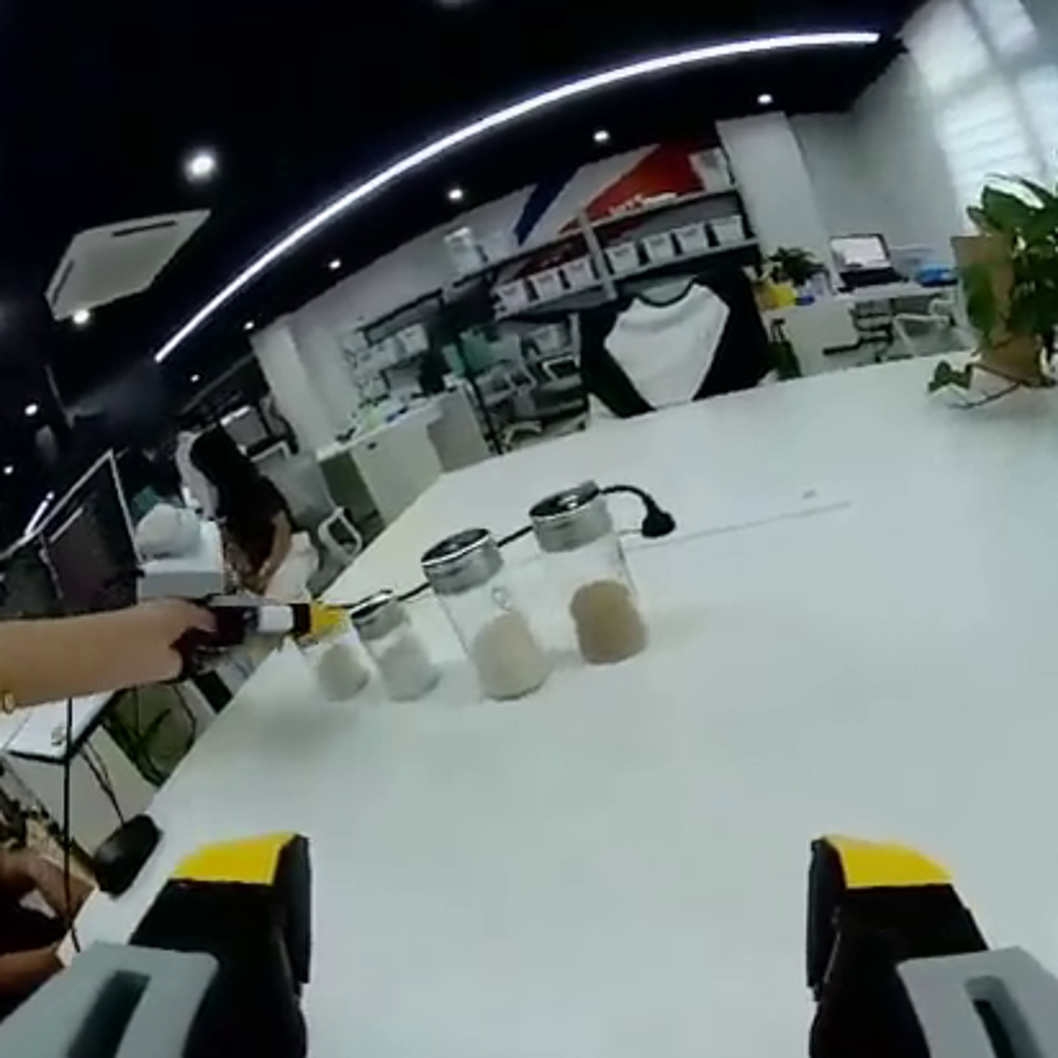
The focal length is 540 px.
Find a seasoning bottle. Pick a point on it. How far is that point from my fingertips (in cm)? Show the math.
Where the fingertips would meet: pixel (602, 823), depth ≈ 12.8 cm
Seasoning bottle: pixel (466, 576), depth ≈ 35.9 cm
Forward = object depth - fingertip depth = 35.9 - 12.8 = 23.1 cm
Right of the fingertips ≈ -7.2 cm
Down from the fingertips ≈ -7.3 cm
Distance = √(forward² + right² + down²) = √(23.1² + (-7.2)² + (-7.3)²) = 25.3 cm
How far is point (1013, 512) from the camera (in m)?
0.354
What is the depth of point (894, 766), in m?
0.233
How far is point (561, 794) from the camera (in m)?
0.309
